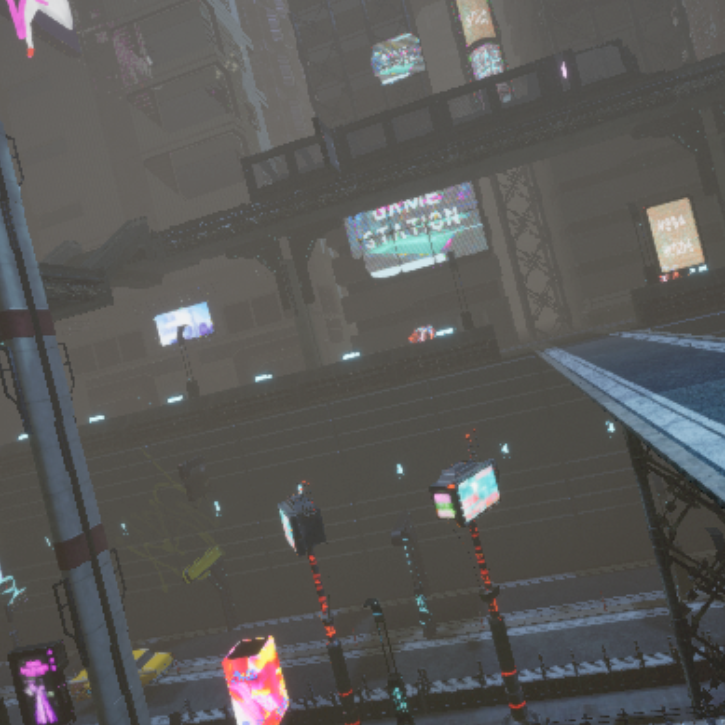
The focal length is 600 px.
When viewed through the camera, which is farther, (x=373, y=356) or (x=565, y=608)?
(x=373, y=356)

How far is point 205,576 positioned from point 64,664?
36.9 feet

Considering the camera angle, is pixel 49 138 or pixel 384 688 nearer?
pixel 384 688

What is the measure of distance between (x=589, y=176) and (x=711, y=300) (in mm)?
15447

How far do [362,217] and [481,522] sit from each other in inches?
921

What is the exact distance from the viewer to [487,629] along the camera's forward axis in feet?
95.1

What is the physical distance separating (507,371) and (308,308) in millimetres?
13865

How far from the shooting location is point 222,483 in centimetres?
3659

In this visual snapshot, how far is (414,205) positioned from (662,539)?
3012 cm

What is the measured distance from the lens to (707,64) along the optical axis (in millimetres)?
29943

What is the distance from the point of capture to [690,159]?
39.4 meters

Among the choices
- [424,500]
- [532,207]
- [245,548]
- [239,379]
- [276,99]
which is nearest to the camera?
[424,500]

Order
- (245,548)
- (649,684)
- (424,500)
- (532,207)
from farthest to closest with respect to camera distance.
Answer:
(532,207) > (245,548) > (424,500) > (649,684)

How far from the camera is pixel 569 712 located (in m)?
21.8

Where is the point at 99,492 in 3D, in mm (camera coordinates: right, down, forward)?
(-16724, 8256, 38428)

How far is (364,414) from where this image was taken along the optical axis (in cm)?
3442

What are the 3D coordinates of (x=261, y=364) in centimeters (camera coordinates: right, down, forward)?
(-868, 10, 5160)

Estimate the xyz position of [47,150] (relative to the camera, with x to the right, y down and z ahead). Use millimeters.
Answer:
(-29077, -19674, 54806)

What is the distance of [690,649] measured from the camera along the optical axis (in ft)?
62.8

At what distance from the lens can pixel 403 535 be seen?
2963cm

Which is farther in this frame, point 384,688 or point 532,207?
point 532,207

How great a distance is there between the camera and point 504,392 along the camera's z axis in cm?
3267

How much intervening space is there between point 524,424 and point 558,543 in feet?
22.4
